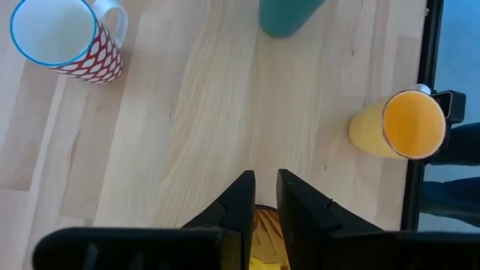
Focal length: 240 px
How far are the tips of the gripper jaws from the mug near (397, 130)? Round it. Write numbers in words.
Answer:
Thirty-two centimetres.
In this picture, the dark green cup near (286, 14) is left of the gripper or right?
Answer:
Right.
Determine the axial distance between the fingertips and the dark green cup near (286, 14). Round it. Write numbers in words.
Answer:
Twenty-six centimetres.
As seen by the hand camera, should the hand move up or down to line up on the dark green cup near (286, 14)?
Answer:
Up.
